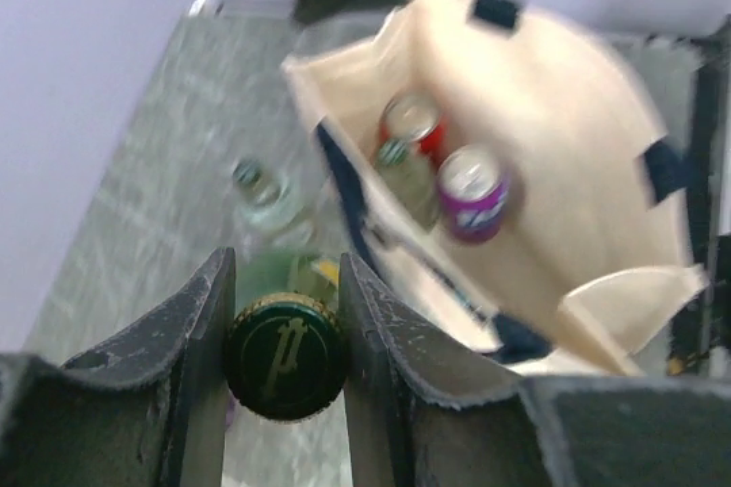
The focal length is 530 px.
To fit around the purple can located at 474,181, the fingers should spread 6 cm.
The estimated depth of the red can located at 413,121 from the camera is 53 cm.
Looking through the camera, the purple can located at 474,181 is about 49 cm away.
